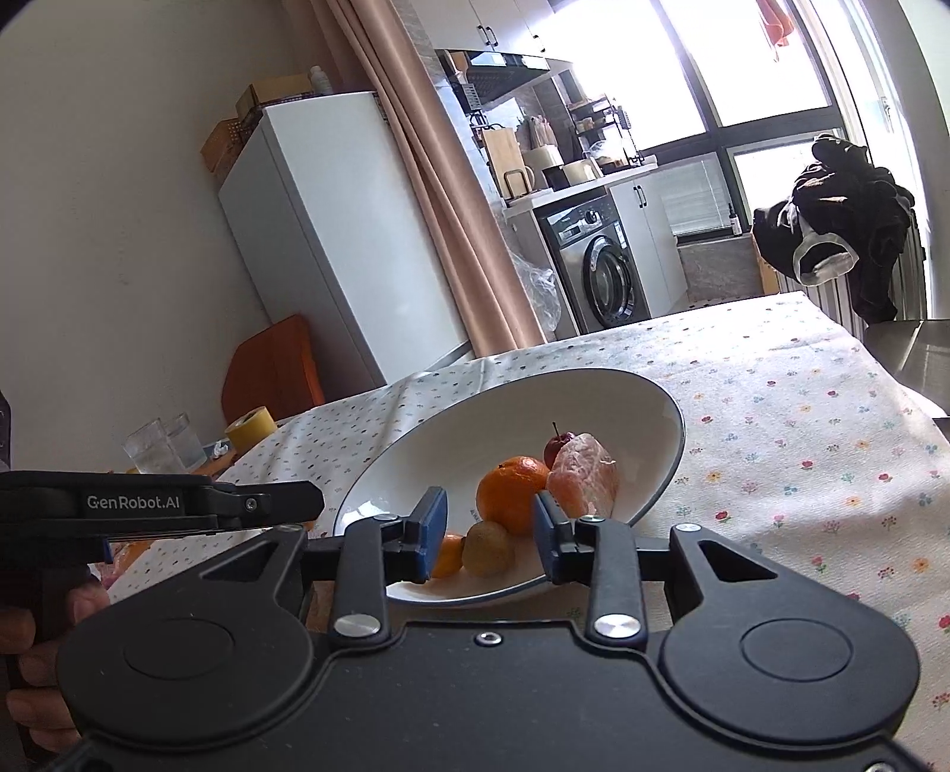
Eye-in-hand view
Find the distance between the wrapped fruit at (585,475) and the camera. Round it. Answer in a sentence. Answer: The camera sees the wrapped fruit at (585,475) at a depth of 20 cm.
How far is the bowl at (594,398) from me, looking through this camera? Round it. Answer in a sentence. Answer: The estimated depth of the bowl at (594,398) from the camera is 29 cm.
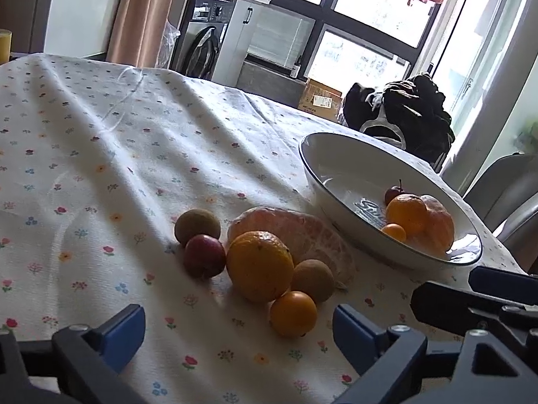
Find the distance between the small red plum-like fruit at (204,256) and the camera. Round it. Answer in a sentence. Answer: The camera sees the small red plum-like fruit at (204,256) at a depth of 20 cm.
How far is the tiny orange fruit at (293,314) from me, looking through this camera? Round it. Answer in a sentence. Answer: The estimated depth of the tiny orange fruit at (293,314) from the camera is 18 cm.
